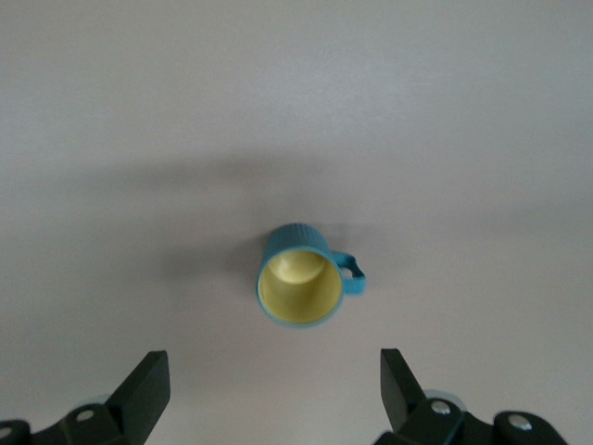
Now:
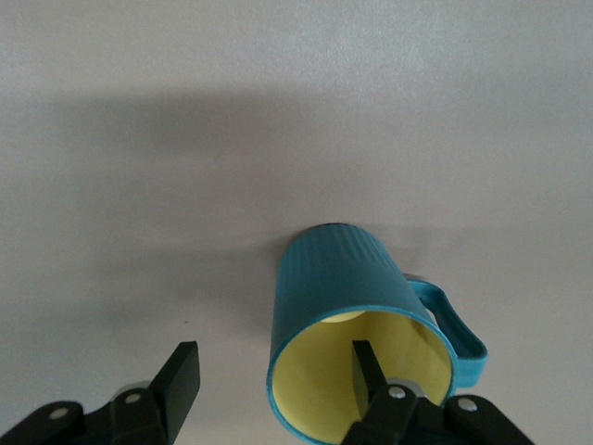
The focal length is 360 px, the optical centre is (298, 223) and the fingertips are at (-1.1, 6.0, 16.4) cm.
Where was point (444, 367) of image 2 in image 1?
[339, 280]
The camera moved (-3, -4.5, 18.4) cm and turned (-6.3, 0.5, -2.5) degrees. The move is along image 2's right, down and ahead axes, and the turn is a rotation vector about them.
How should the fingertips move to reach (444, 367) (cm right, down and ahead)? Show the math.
Same point in image 1: (339, 280)
Lens distortion: small
With the camera's turn undone = (339, 280) rotated by (6.3, -0.5, 2.5) degrees = (334, 242)
Parallax in y = 242 - 367 = -125 px
Pixels from centre = 242 - 223 = 19 px
Depth = (focal length * move down - pixels from centre * move ahead) / parallax = (360 * (-4.5) - 19 * 18.4) / (-125) = (-1620 - 349.6) / (-125) = -1969.6 / (-125) = 15.8 cm
Right of the camera = (x - centre x) * depth / focal length = (444 - 298) * 15.8 / 360 = 6.4 cm
Down from the camera = (y - centre y) * depth / focal length = (367 - 223) * 15.8 / 360 = 6.3 cm
From the fingertips = (right, down, depth) - fingertips = (6.4, 6.3, 15.8) - (-1.1, 6.0, 16.4) = (7.5, 0.3, -0.6) cm
Between the fingers? no
